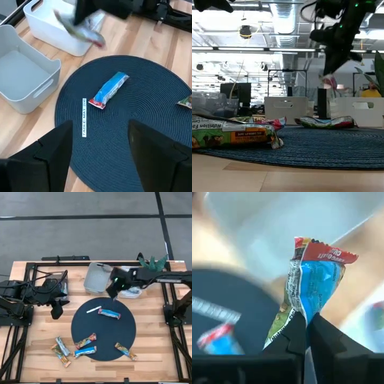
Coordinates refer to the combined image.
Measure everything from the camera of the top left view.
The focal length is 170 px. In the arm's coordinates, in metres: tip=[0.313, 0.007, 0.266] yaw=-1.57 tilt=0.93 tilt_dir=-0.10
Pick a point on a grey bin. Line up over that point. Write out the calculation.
Grey bin: at (13, 67)
Where the gripper would land: (73, 182)
Offset right in the picture ≈ -0.172 m
Offset up in the picture ≈ 0.271 m
Picture right, in the arm's axes = (cos(yaw), sin(yaw)) = (cos(-1.57), sin(-1.57)) = (0.001, -1.000)
Picture up, in the arm's axes = (-sin(yaw), cos(yaw)) = (1.000, 0.001)
Move = offset right * picture right + offset up * picture up = -0.172 * (0.001, -1.000) + 0.271 * (1.000, 0.001) = (0.271, 0.172) m
New position = tip + move = (0.313, 0.007) + (0.271, 0.172) = (0.584, 0.179) m
Distance to move = sqrt(0.271^2 + 0.172^2) = 0.321 m
Lined up before the move (within 0.02 m)? 0.321 >= 0.02, so no
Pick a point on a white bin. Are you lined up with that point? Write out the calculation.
White bin: at (47, 34)
Where the gripper would land: (73, 182)
Offset right in the picture ≈ -0.089 m
Offset up in the picture ≈ 0.361 m
Picture right, in the arm's axes = (cos(yaw), sin(yaw)) = (cos(-1.57), sin(-1.57)) = (0.001, -1.000)
Picture up, in the arm's axes = (-sin(yaw), cos(yaw)) = (1.000, 0.001)
Move = offset right * picture right + offset up * picture up = -0.089 * (0.001, -1.000) + 0.361 * (1.000, 0.001) = (0.361, 0.089) m
New position = tip + move = (0.313, 0.007) + (0.361, 0.089) = (0.674, 0.096) m
Distance to move = sqrt(0.361^2 + 0.089^2) = 0.372 m
Lined up (within 0.02 m)? 0.372 >= 0.02, so no
